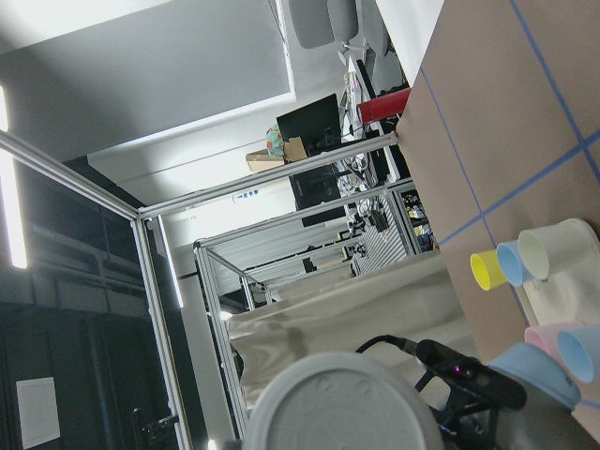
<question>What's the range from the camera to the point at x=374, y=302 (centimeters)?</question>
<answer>192.4 cm</answer>
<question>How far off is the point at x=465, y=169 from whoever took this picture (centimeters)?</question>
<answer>101.3 cm</answer>
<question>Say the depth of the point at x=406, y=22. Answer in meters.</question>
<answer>1.356 m</answer>
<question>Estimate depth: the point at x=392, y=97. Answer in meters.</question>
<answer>1.348 m</answer>
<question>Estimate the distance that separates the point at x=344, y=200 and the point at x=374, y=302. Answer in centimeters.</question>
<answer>50.7 cm</answer>
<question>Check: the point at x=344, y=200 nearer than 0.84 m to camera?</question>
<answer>No</answer>
